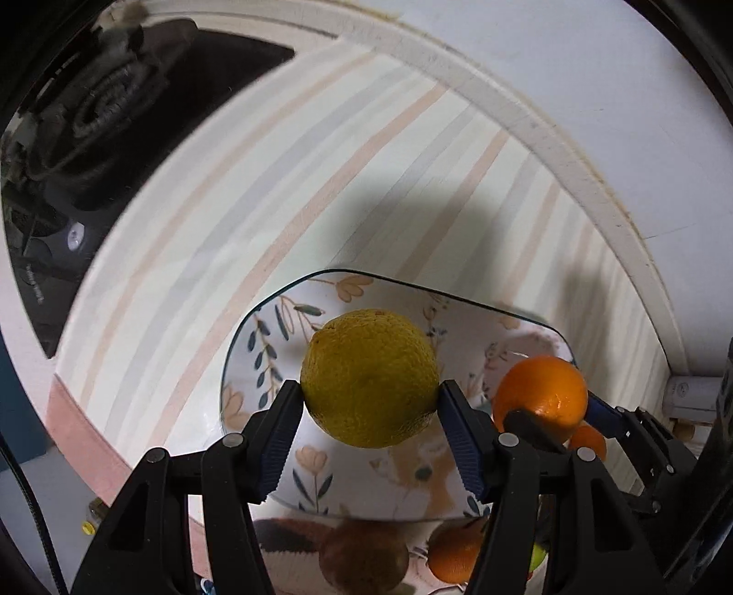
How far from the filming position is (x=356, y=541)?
17.4 centimetres

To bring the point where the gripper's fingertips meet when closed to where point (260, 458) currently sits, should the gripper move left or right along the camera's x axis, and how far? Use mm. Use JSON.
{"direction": "left", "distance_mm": 31}

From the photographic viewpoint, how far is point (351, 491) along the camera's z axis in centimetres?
16.3

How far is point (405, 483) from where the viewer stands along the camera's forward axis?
0.573 ft

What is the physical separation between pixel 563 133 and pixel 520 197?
0.316 ft

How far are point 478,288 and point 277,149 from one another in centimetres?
19.2

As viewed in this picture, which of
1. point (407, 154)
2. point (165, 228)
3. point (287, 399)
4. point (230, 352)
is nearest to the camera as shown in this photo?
point (287, 399)

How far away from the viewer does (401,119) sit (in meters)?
0.207

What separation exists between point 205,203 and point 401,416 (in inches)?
7.68

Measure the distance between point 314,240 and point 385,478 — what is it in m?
0.175

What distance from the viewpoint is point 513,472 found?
0.058 meters

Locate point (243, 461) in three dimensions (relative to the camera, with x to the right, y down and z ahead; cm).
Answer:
(-3.7, 4.4, 6.8)

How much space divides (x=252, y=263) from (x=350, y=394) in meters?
0.124

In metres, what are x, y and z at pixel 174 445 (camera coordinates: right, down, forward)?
(-0.147, 0.102, 0.158)

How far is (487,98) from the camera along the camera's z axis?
204mm

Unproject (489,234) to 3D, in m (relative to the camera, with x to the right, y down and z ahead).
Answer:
(0.100, -0.064, 0.212)

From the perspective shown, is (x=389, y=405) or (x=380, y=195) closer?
(x=389, y=405)

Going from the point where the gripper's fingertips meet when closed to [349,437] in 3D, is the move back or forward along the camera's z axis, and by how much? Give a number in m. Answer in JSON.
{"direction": "back", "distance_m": 0.024}

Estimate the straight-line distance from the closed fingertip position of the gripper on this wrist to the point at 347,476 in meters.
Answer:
0.089

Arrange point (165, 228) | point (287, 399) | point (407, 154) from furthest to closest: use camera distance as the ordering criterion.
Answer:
point (407, 154) → point (165, 228) → point (287, 399)

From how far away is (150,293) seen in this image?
0.535 ft

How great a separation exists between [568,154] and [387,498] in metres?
0.348

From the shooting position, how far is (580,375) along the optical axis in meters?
0.131

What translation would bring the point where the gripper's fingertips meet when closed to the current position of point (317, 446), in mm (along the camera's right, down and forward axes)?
(-34, 55, 39)

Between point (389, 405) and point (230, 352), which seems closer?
point (389, 405)

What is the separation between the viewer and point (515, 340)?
0.622 ft

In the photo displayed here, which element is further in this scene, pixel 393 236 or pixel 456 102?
pixel 456 102
